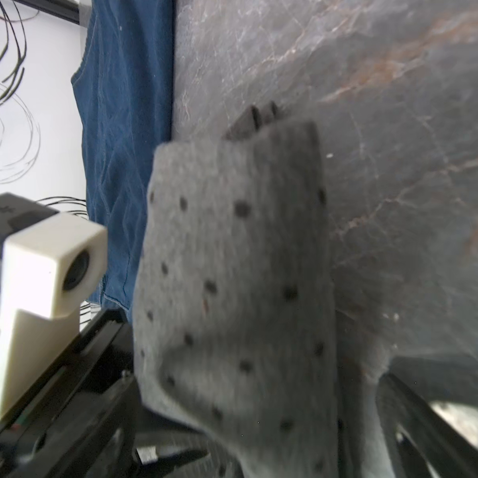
- On which side, left or right, of the fingers is the denim at (x=136, y=112)?
- Easy: left.
- After a 9 centimeters push forward along its pointing axis, is the end effector still shy of the denim at (x=136, y=112)? Write 1 for yes and 0 for no.
- 1
